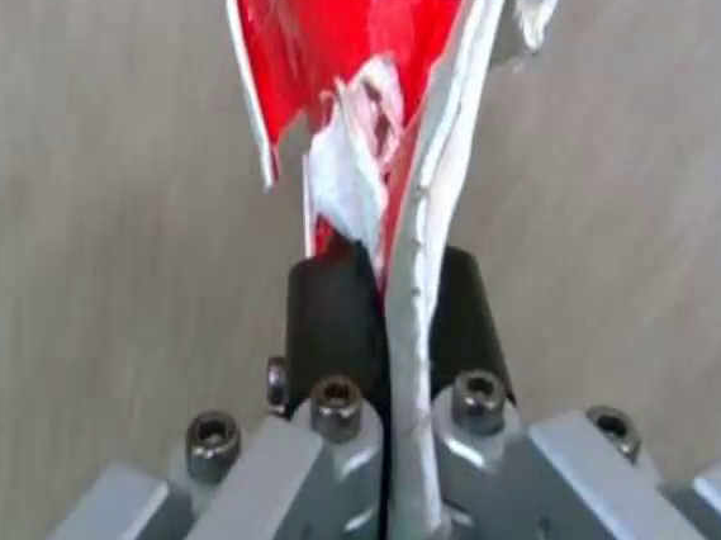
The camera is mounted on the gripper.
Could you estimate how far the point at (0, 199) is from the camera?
235 millimeters
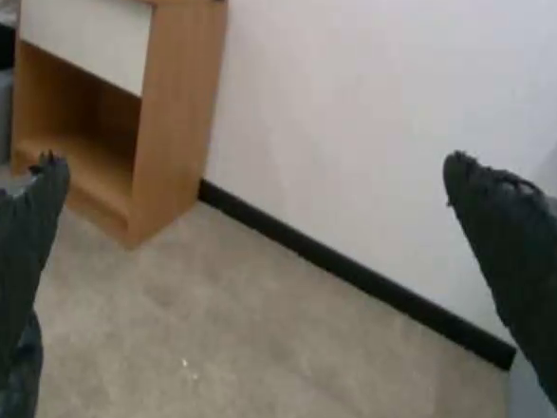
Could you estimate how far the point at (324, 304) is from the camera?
1112 millimeters
